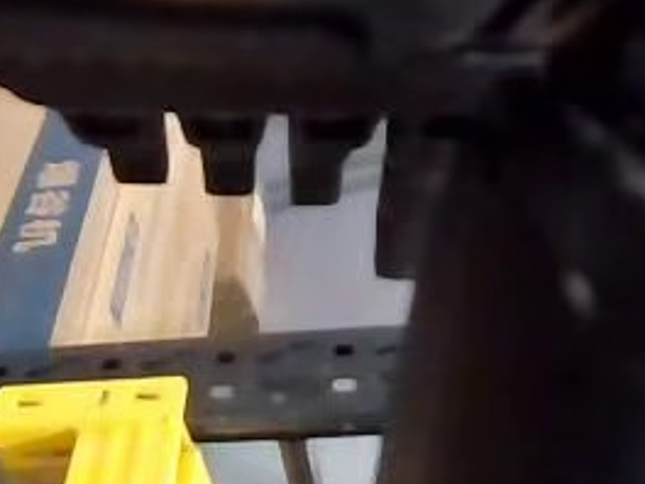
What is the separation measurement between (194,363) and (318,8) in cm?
30.2

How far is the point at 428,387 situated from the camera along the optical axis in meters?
0.06

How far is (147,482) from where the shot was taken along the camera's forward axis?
29.0cm

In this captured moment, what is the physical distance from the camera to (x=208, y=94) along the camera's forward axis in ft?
0.21

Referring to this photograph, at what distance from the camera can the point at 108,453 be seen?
0.30 meters

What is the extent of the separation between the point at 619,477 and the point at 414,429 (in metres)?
0.02

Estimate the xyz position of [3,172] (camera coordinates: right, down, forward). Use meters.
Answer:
(-0.292, -0.062, 0.654)

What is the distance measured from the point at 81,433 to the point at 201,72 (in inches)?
11.27

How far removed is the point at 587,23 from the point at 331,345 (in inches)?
11.36

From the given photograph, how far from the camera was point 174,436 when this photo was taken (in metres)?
0.31

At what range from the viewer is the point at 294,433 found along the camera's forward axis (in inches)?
12.63

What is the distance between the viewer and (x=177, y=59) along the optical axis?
5.5 centimetres

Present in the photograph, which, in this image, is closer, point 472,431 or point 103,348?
point 472,431

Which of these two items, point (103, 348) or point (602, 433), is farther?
point (103, 348)

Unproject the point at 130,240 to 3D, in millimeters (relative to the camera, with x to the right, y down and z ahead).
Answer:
(-164, 1, 616)

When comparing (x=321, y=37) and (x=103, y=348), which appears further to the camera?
(x=103, y=348)

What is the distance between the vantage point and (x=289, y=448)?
13.61 inches

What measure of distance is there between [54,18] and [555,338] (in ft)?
0.13

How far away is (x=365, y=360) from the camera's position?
12.90 inches

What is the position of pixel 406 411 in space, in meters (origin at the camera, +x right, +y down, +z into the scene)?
(0.007, 0.015, 0.065)

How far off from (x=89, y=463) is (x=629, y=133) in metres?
0.29
